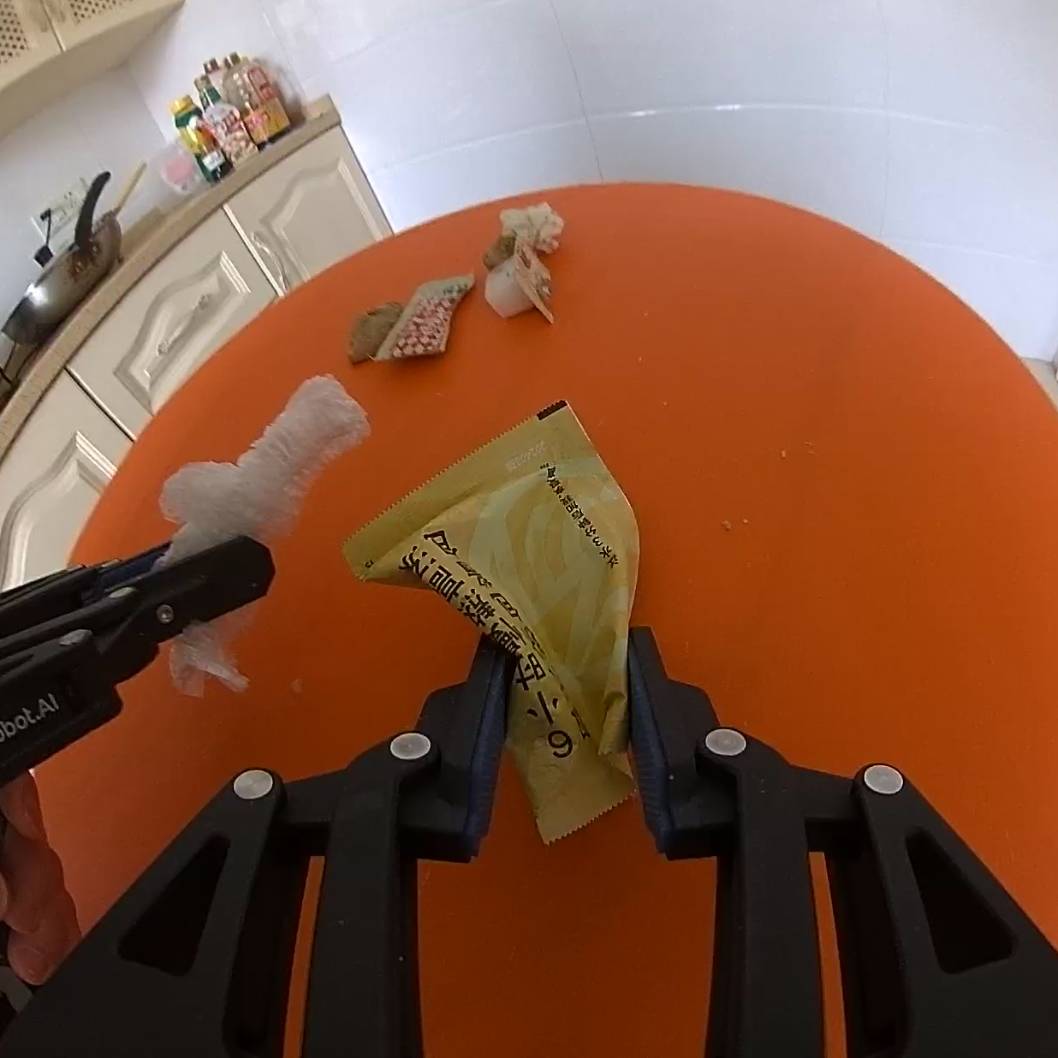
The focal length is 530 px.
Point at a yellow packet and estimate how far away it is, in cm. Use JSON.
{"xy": [527, 534], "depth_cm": 10.5}
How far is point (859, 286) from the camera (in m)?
0.203
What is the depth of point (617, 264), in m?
0.253
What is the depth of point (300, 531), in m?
0.201
